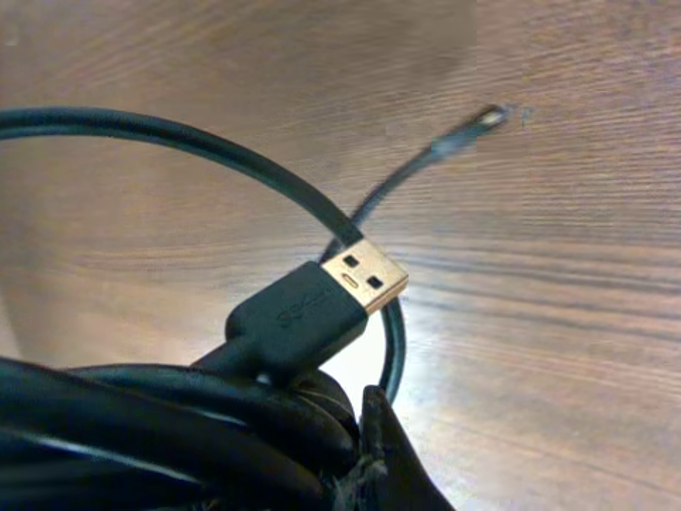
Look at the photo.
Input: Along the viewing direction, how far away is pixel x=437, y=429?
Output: 10.0 inches
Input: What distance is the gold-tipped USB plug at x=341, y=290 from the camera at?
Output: 4.4 inches
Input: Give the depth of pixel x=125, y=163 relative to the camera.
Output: 14.7 inches
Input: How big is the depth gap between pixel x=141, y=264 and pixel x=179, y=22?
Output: 4.7 inches
